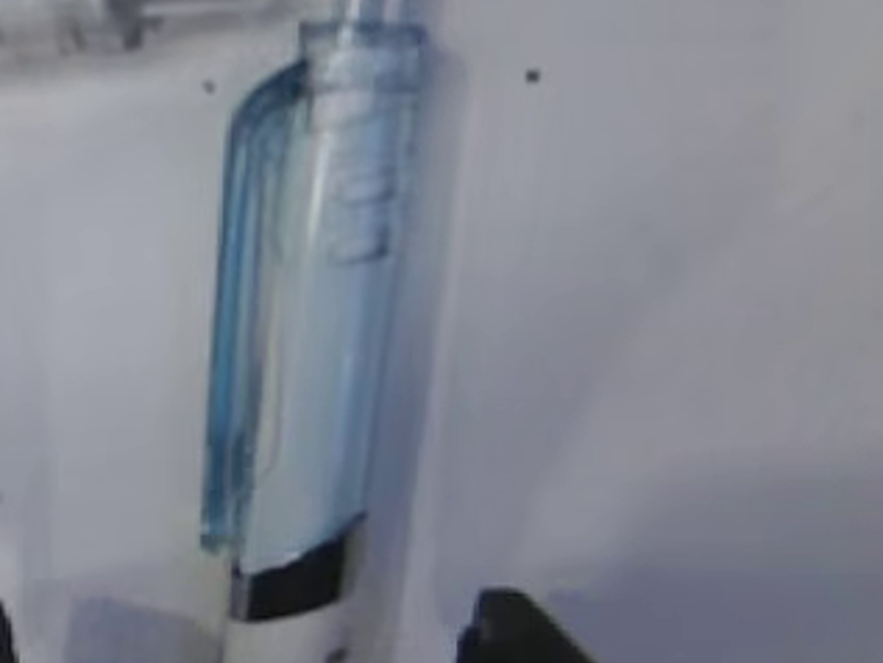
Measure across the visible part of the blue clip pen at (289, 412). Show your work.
True size ≈ 1.4 cm
Edge pixels: (210, 402), (370, 423)
Size in pixels = √((370 - 210)² + (423 - 402)²) = 161 px
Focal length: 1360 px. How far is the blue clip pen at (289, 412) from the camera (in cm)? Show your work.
Depth = focal length × true size / size in pixels = 1360 × 1.4 / 161 = 11.8 cm
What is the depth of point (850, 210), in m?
0.123
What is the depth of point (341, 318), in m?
0.116
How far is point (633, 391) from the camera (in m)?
0.126
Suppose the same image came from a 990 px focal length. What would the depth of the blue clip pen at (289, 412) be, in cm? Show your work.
Depth = focal length × true size / size in pixels = 990 × 1.4 / 161 = 8.6 cm
